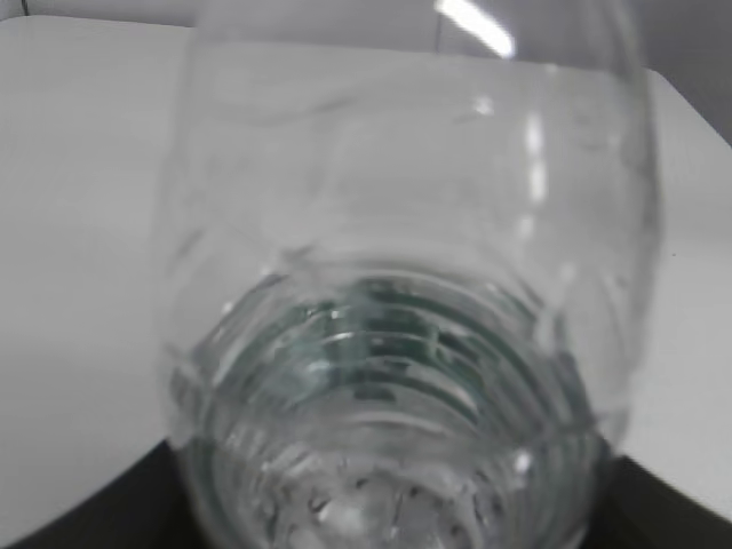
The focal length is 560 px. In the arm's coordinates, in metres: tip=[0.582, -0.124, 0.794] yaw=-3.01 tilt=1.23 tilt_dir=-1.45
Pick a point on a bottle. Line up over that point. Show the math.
Bottle: at (402, 320)
Going straight down, the gripper lands at: (370, 539)
Offset right in the image ≈ 0.011 m
Offset up in the image ≈ 0.066 m
Image right, in the arm's axes = (cos(yaw), sin(yaw)) = (cos(-3.01), sin(-3.01)) = (-0.991, -0.131)
Image up, in the arm's axes = (-sin(yaw), cos(yaw)) = (0.131, -0.991)
Move = offset right × image right + offset up × image up = 0.011 × (-0.991, -0.131) + 0.066 × (0.131, -0.991) = (-0.002, -0.067) m
Goal = tip + move = (0.582, -0.124) + (-0.002, -0.067) = (0.580, -0.191) m
Length of the move = √((-0.002)² + (-0.067)²) = 0.067 m
Lined up to begin with (within 0.02 m)? 0.067 ≥ 0.02, so no
